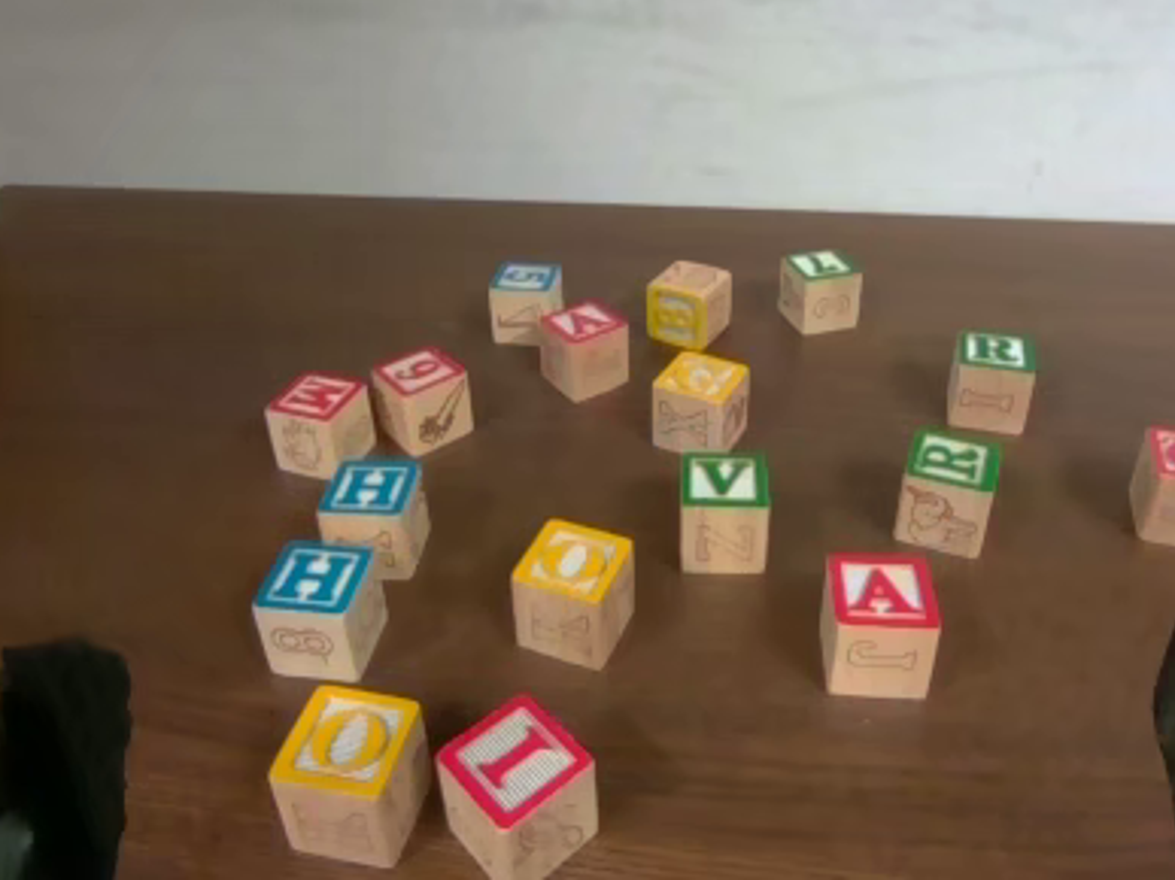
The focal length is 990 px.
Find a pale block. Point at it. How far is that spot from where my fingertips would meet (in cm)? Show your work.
Where the fingertips would meet: pixel (601, 685), depth: about 9.5 cm
Pale block: pixel (350, 763), depth: about 25.1 cm
Ahead = object depth - fingertip depth = 25.1 - 9.5 = 15.6 cm
Right of the fingertips: about -6.6 cm
Down from the fingertips: about 7.5 cm
Total distance = sqrt(ahead^2 + right^2 + down^2) = sqrt(15.6^2 + (-6.6)^2 + 7.5^2) = 18.5 cm
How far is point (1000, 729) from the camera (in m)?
0.289
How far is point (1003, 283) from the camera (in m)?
0.532
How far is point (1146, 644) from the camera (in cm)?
31.4
